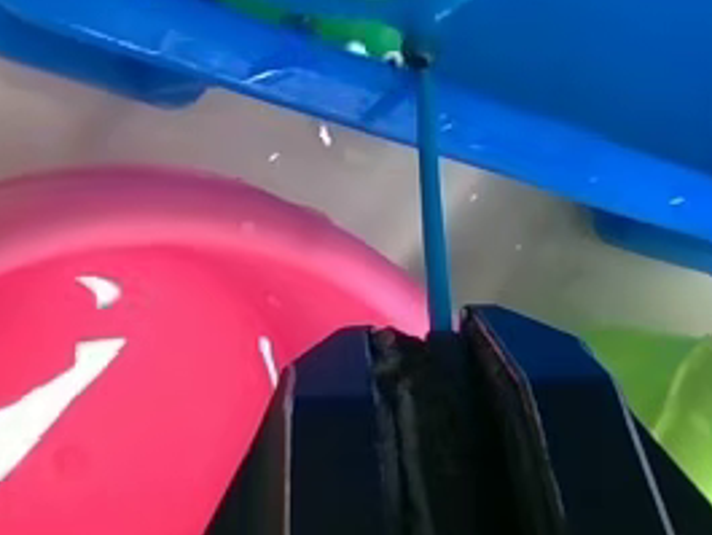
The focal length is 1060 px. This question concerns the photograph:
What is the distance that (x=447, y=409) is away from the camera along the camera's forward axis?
7.8 cm

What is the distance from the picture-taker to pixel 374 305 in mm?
137

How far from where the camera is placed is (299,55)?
133 mm

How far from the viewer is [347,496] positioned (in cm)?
6.5

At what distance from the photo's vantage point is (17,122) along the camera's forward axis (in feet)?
0.595

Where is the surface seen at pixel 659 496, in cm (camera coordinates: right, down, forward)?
(1.9, 1.4, 6.6)

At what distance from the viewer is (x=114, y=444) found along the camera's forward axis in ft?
0.624

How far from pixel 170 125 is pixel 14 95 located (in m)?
0.027

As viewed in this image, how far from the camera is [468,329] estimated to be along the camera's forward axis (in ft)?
0.294

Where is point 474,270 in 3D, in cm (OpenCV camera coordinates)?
(2.4, 0.0, 21.4)

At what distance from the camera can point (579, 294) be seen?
0.726 feet

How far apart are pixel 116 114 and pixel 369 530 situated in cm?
13.7

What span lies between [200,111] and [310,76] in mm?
62

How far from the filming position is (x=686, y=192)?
0.156m

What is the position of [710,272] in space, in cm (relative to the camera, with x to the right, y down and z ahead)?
(7.7, 0.1, 22.7)
